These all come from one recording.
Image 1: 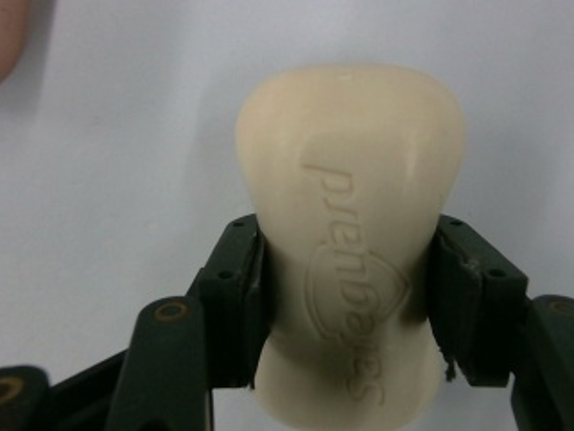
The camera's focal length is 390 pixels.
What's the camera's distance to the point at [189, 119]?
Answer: approximately 0.118 meters
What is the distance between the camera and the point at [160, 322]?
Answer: approximately 0.067 meters
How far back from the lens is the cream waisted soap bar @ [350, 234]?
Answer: approximately 0.078 meters
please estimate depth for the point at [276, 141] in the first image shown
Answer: approximately 0.078 meters
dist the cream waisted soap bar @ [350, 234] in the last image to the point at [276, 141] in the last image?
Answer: approximately 0.024 meters
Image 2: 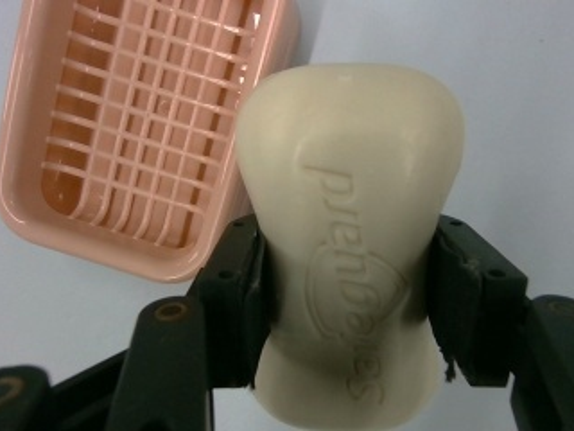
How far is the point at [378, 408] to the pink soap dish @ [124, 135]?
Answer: approximately 0.130 meters
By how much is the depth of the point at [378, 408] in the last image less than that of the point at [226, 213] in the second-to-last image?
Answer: 0.037 meters
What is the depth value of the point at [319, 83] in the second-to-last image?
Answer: approximately 0.079 meters
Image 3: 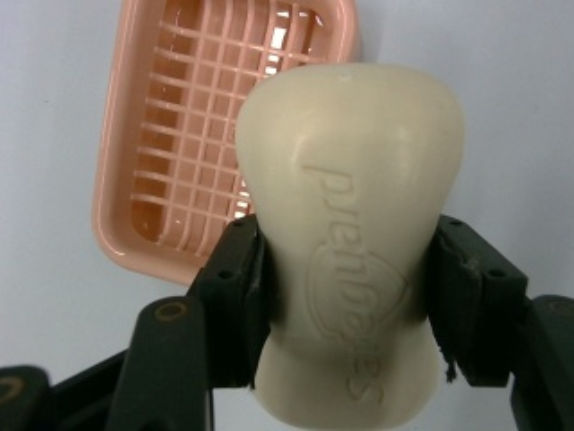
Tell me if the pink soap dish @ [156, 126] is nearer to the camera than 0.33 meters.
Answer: yes
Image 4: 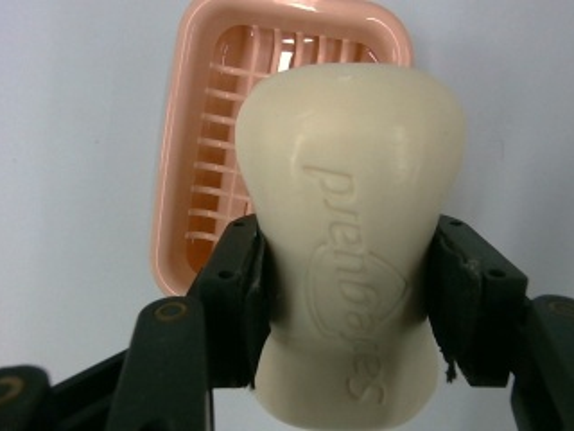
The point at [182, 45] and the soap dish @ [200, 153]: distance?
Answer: approximately 0.040 meters
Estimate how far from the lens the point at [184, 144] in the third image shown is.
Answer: approximately 0.163 meters
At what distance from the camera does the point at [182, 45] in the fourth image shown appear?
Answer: approximately 0.147 meters
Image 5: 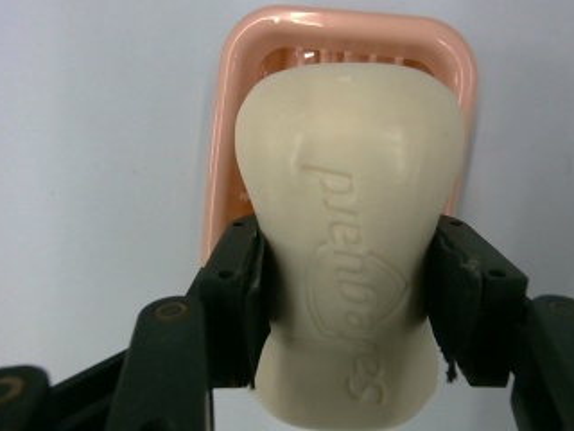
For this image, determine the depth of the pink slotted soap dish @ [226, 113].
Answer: approximately 0.140 meters
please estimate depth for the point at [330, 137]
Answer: approximately 0.074 meters
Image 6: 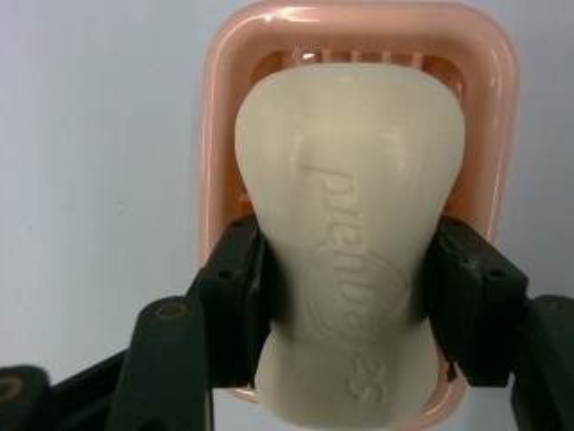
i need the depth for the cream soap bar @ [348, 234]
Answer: approximately 0.078 meters
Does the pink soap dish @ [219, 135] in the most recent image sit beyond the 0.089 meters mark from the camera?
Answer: yes
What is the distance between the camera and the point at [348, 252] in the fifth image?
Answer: approximately 0.079 meters
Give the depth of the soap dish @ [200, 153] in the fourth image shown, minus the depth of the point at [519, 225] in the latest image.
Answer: 0.032 meters
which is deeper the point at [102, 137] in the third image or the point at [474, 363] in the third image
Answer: the point at [102, 137] in the third image
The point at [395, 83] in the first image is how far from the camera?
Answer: approximately 0.078 meters
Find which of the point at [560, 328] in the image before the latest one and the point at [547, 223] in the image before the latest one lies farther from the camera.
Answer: the point at [547, 223] in the image before the latest one
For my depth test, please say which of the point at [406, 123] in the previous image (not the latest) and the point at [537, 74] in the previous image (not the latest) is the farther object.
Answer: the point at [537, 74] in the previous image (not the latest)
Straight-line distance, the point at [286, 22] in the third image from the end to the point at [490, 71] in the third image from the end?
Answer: approximately 0.083 meters
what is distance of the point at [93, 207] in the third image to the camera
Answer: approximately 0.153 meters
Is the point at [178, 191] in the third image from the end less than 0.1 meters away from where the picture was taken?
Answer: no
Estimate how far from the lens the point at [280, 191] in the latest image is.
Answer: approximately 0.080 meters
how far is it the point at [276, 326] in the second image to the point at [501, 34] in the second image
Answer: approximately 0.145 meters
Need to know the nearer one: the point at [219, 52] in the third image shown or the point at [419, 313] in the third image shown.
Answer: the point at [419, 313] in the third image shown
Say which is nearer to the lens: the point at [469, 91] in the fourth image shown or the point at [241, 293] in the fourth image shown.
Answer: the point at [241, 293] in the fourth image shown
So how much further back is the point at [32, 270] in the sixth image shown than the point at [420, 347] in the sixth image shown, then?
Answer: approximately 0.097 meters
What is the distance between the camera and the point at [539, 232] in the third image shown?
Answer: approximately 0.157 meters
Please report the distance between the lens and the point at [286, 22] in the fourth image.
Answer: approximately 0.146 meters
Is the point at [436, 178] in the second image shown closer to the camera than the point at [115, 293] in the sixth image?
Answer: yes
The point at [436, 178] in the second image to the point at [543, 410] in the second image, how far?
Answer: approximately 0.044 meters
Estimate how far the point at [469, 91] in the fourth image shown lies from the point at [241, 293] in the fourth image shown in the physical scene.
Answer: approximately 0.132 meters
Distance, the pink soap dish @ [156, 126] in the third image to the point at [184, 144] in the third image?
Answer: approximately 0.013 meters
